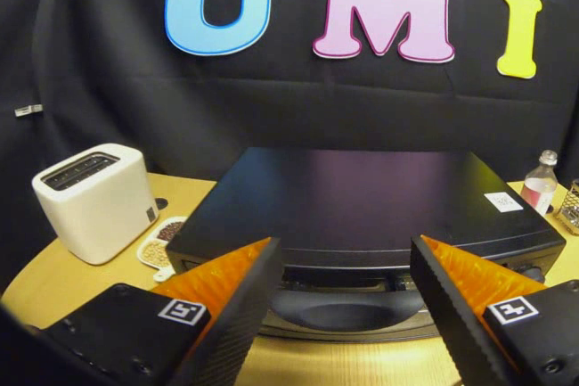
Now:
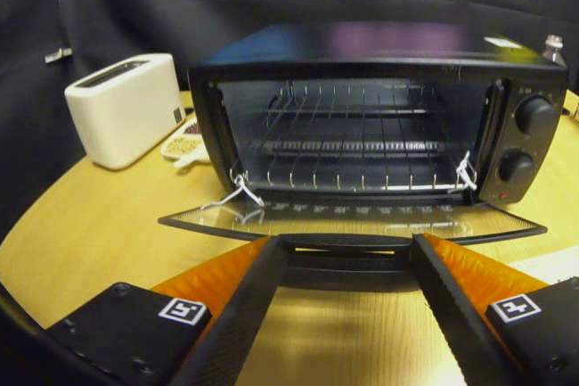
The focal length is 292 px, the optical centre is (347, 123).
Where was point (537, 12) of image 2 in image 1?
[524, 97]
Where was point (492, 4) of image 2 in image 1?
[480, 94]
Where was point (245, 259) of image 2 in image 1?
on the gripper
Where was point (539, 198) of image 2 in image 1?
hidden
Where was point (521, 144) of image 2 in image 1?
hidden
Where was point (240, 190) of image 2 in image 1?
hidden
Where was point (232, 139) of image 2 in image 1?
hidden
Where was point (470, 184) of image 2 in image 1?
hidden
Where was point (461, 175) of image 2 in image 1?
hidden
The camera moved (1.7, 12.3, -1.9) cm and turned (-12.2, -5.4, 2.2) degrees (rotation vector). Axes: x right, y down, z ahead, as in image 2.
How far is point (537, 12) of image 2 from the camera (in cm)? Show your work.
In image 1: (524, 97)
Lens distortion: too large to triangulate
Depth by eye ≈ 69.3 cm
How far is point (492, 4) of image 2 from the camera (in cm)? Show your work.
In image 1: (480, 94)
Lens distortion: too large to triangulate
Depth by eye ≈ 68.4 cm
